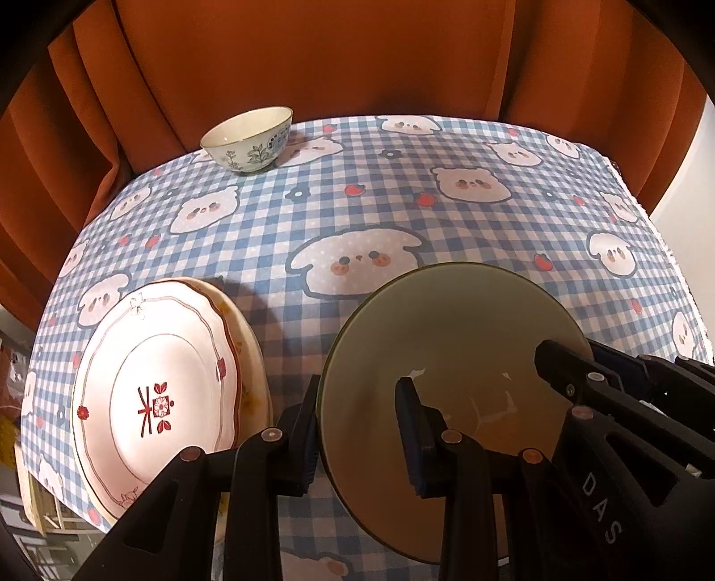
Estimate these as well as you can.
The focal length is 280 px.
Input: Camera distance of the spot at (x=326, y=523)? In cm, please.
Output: 13.4 centimeters
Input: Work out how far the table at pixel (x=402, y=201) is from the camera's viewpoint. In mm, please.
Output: 269 millimeters
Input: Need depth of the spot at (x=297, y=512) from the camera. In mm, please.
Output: 137 millimeters
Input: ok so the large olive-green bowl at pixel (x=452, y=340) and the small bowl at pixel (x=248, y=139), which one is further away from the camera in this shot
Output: The small bowl
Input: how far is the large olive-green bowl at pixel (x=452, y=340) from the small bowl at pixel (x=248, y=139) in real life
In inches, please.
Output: 11.1 inches
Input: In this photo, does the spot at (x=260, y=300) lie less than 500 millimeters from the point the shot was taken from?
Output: Yes
